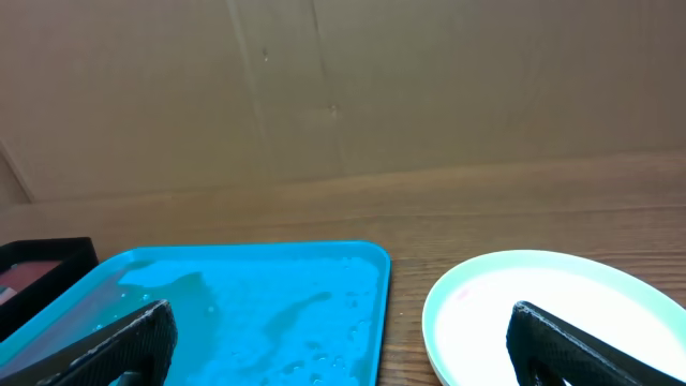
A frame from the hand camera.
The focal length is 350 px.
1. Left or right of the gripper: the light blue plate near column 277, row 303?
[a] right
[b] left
[b] left
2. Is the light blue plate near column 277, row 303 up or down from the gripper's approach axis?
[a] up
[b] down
[b] down
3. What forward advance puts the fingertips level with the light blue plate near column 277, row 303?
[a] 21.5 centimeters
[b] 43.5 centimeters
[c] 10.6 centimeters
[a] 21.5 centimeters
